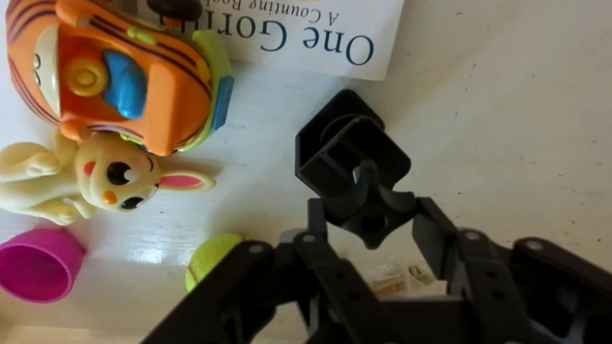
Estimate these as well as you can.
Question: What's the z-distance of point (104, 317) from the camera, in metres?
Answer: 0.330 m

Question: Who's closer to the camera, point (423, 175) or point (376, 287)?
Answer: point (423, 175)

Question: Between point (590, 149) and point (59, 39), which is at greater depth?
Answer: point (590, 149)

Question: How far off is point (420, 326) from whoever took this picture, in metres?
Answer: 0.086 m

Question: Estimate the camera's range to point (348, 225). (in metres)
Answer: 0.150 m

